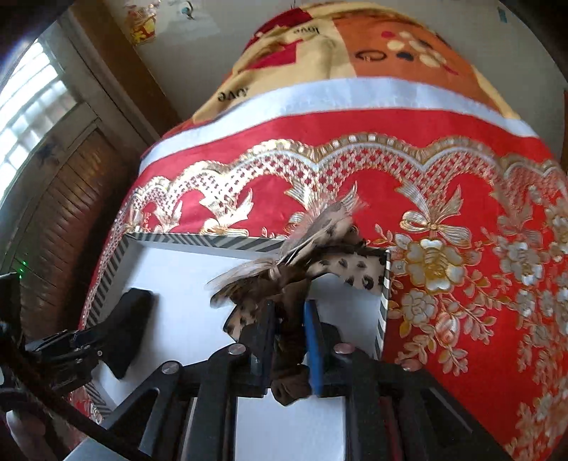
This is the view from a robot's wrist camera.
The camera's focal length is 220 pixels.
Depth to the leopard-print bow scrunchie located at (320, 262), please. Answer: 12.9 cm
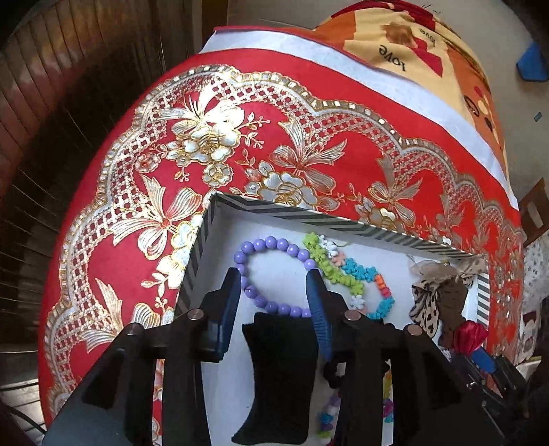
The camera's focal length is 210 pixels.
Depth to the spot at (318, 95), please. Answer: 19.9 cm
